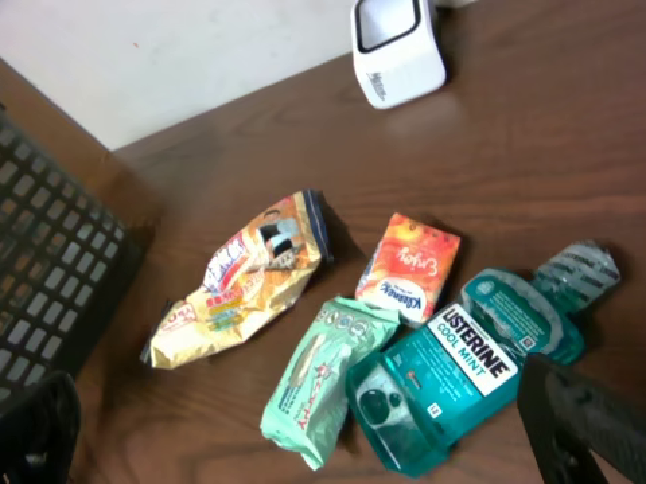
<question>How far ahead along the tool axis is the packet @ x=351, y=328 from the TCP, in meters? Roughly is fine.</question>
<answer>Approx. 0.18 m</answer>
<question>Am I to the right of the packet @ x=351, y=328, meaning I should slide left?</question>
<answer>No</answer>
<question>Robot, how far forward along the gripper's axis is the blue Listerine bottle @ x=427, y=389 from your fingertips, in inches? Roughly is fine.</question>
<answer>Approx. 5 in</answer>
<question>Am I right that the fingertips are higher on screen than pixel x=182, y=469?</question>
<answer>Yes</answer>
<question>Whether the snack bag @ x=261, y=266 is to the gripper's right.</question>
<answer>No</answer>
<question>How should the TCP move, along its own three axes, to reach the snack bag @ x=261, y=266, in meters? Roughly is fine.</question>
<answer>Left: 0.02 m, down: 0.11 m, forward: 0.27 m</answer>
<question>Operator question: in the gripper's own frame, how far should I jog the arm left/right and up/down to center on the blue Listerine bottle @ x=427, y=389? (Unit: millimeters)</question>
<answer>Right: 80 mm, down: 111 mm</answer>
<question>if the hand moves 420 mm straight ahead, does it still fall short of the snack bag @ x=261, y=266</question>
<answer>No</answer>
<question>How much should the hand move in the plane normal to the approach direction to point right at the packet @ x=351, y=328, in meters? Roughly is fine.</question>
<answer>Right: 0.04 m, down: 0.11 m</answer>
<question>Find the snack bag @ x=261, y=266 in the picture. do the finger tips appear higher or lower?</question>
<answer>Lower</answer>
